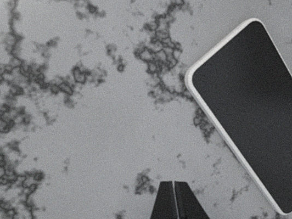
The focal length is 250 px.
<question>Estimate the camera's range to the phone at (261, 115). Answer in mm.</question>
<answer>174 millimeters, roughly.</answer>
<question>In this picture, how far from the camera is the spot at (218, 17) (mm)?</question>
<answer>It's 166 millimeters away.</answer>
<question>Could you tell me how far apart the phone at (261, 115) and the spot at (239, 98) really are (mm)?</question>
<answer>I get 23 millimeters.</answer>
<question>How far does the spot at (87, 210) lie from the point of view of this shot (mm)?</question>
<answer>Roughly 155 millimeters.</answer>
